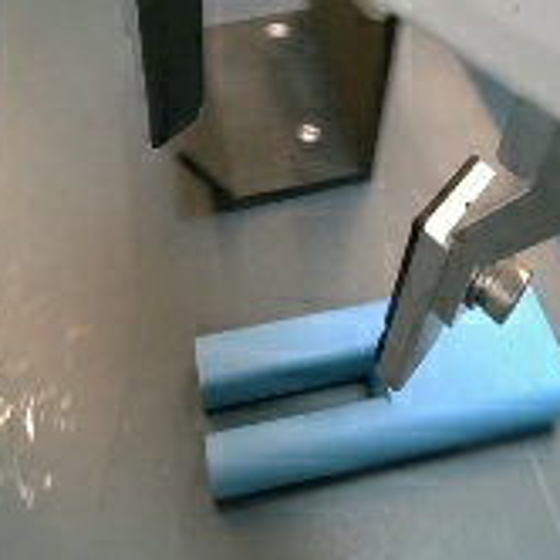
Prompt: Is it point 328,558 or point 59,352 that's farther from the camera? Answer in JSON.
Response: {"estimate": "point 59,352"}

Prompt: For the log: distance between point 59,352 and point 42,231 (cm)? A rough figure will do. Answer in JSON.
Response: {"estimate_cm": 6}

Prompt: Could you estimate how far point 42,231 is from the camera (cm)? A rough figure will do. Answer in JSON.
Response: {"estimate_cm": 27}

